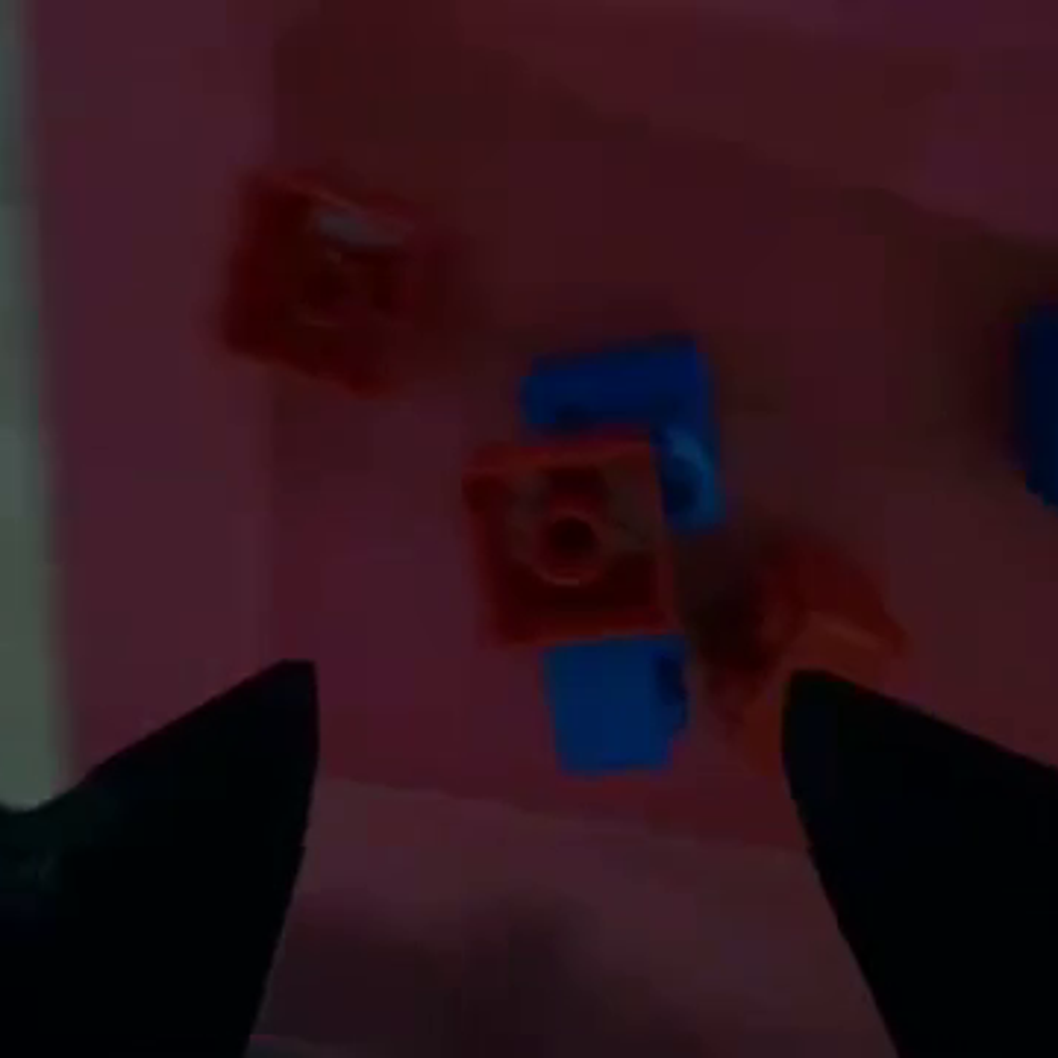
Edge to edge, the small red block @ (562,495) spans 31 mm.
